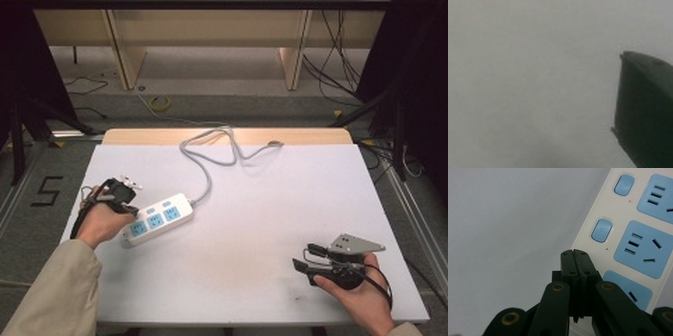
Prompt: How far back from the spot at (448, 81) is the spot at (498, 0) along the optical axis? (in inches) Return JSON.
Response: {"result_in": 1.1}

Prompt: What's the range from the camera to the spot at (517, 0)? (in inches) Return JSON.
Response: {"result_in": 7.5}

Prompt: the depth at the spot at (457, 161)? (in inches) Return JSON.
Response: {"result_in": 5.6}

